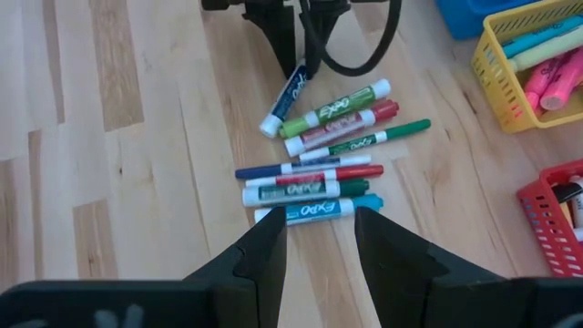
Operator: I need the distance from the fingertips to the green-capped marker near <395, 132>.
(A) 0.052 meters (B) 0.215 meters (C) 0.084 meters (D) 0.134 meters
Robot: B
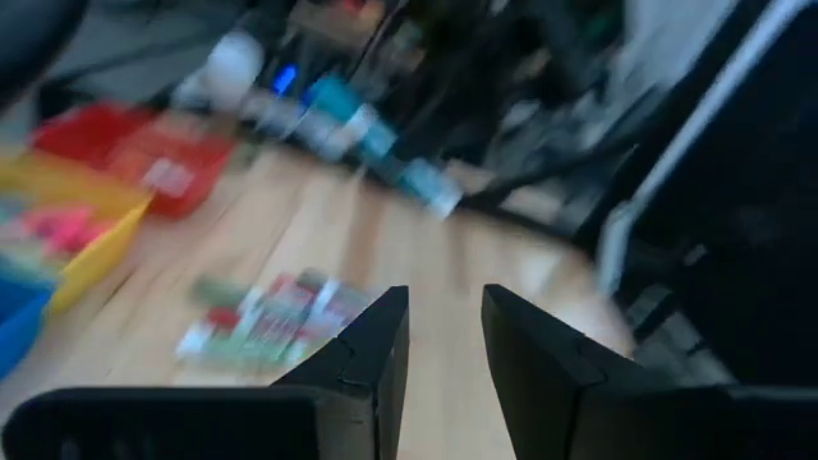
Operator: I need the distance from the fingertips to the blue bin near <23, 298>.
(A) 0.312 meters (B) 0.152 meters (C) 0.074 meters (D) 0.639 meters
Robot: A
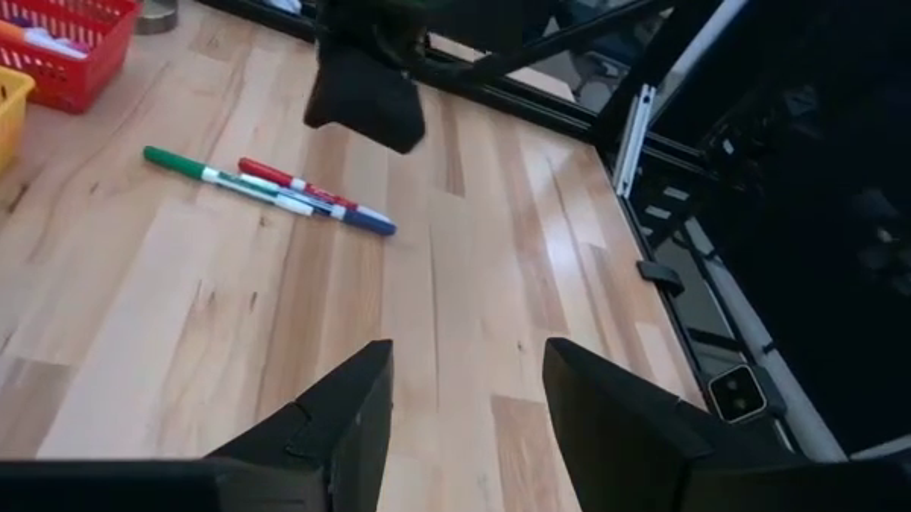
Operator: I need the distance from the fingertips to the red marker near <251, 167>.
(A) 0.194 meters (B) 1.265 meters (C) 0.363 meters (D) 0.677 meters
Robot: C
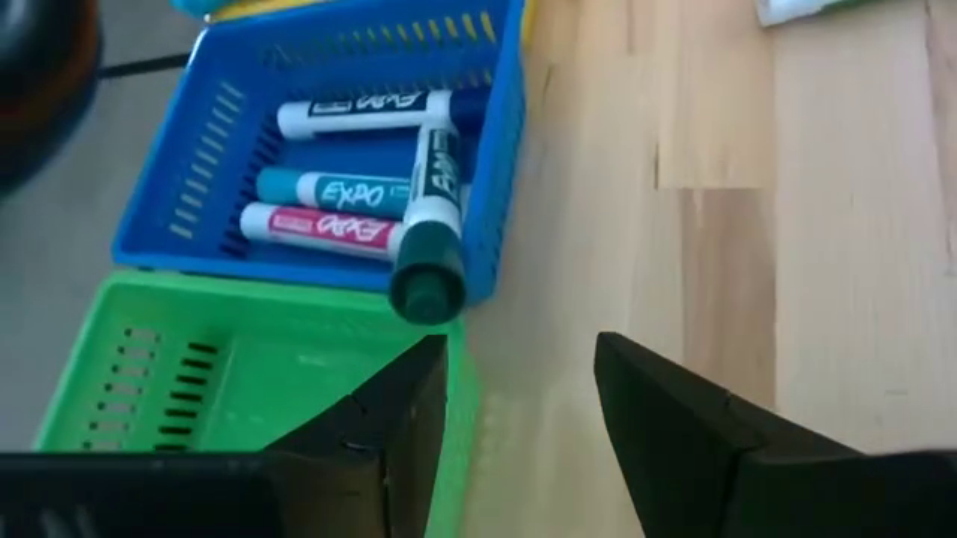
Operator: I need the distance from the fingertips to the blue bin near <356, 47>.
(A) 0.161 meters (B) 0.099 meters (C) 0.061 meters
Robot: A
